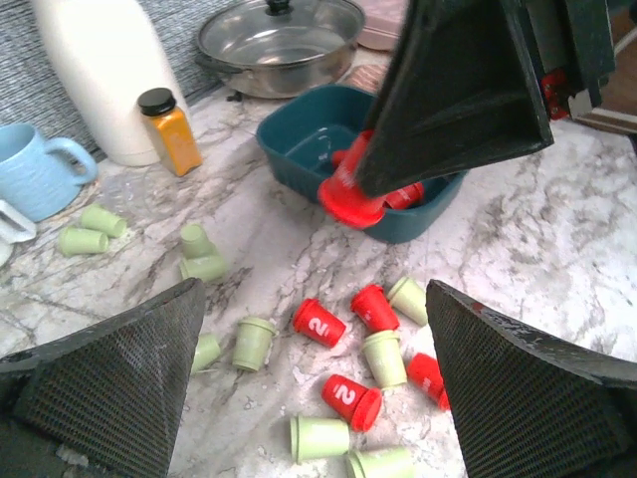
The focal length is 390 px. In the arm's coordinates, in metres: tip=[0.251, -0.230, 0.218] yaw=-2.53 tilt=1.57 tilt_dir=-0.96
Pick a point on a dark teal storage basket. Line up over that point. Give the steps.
Dark teal storage basket: pixel (321, 121)
Spot straight below the gripper: (327, 423)
Error right in the image ≈ -0.001 m
Error up in the image ≈ 0.401 m
Image right, in the arm's axes = (cos(yaw), sin(yaw)) = (cos(-2.53), sin(-2.53)) = (-0.819, -0.574)
Image up, in the arm's axes = (-sin(yaw), cos(yaw)) = (0.574, -0.819)
Move = error right × image right + error up × image up = -0.001 × (-0.819, -0.574) + 0.401 × (0.574, -0.819) = (0.231, -0.328) m
Target = tip + move = (0.251, -0.230) + (0.231, -0.328) = (0.482, -0.558) m
Distance to move = √(0.231² + (-0.328)²) = 0.401 m
Already lined up (within 0.02 m)? 0.401 ≥ 0.02, so no
